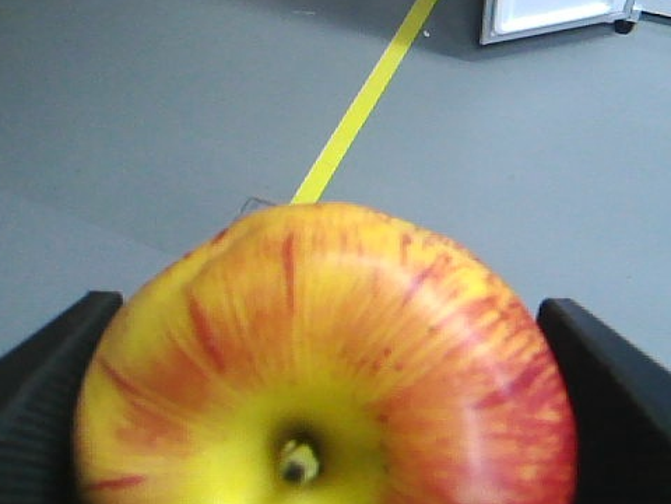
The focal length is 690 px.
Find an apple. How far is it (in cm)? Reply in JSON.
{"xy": [327, 370], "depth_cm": 8.9}
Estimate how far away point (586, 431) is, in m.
0.098
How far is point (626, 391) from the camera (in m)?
0.088
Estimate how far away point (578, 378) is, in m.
0.101
